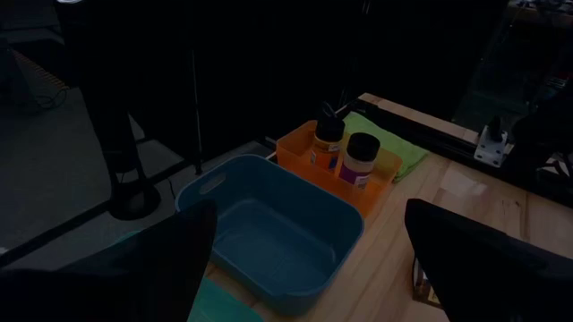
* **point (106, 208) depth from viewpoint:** 149.3 centimetres
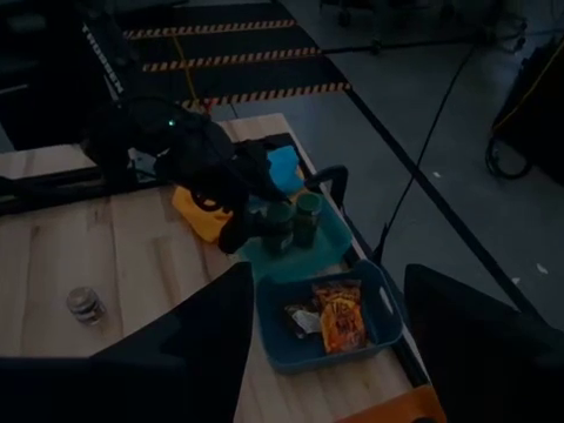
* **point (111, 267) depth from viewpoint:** 66.6 centimetres
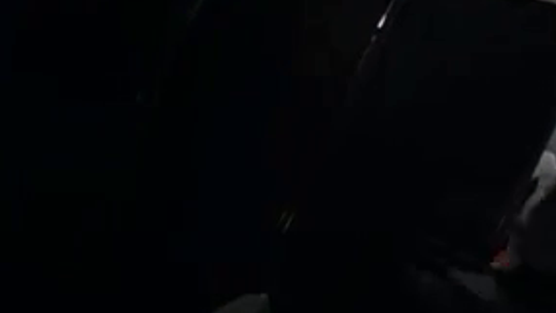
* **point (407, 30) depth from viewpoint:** 166.4 centimetres
